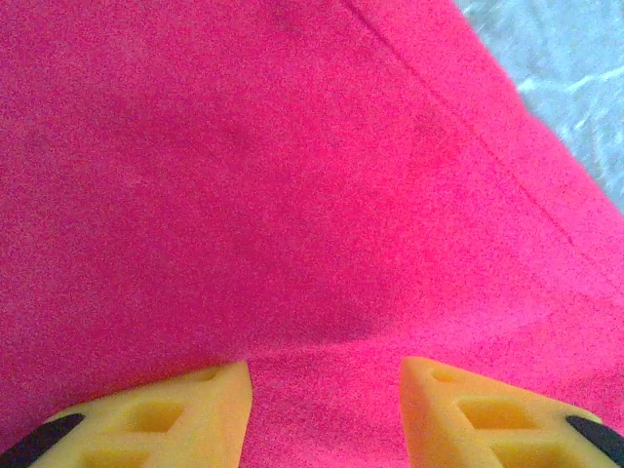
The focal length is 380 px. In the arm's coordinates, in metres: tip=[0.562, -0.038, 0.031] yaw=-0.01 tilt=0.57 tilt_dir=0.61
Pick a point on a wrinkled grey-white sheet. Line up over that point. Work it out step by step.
Wrinkled grey-white sheet: at (560, 49)
Spot straight below the gripper: (309, 366)
Error right in the image ≈ 0.090 m
Error up in the image ≈ 0.092 m
Image right, in the arm's axes = (cos(yaw), sin(yaw)) = (cos(-0.01), sin(-0.01)) = (1.000, -0.010)
Image up, in the arm's axes = (-sin(yaw), cos(yaw)) = (0.010, 1.000)
Move = error right · image right + error up · image up = 0.090 · (1.000, -0.010) + 0.092 · (0.010, 1.000) = (0.091, 0.091) m
New position = tip + move = (0.562, -0.038) + (0.091, 0.091) = (0.653, 0.053) m
Distance to move = √(0.091² + 0.091²) = 0.129 m
Lined up before the move (within 0.02 m)? 0.129 ≥ 0.02, so no
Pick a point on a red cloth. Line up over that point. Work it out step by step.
Red cloth: at (313, 190)
Spot straight below the gripper: (309, 366)
Error right in the image ≈ 0.003 m
Error up in the image ≈ 0.046 m
Image right, in the arm's axes = (cos(yaw), sin(yaw)) = (cos(-0.01), sin(-0.01)) = (1.000, -0.010)
Image up, in the arm's axes = (-sin(yaw), cos(yaw)) = (0.010, 1.000)
Move = error right · image right + error up · image up = 0.003 · (1.000, -0.010) + 0.046 · (0.010, 1.000) = (0.003, 0.046) m
New position = tip + move = (0.562, -0.038) + (0.003, 0.046) = (0.565, 0.008) m
Distance to move = √(0.003² + 0.046²) = 0.046 m
Lined up before the move (within 0.02 m)? 0.046 ≥ 0.02, so no
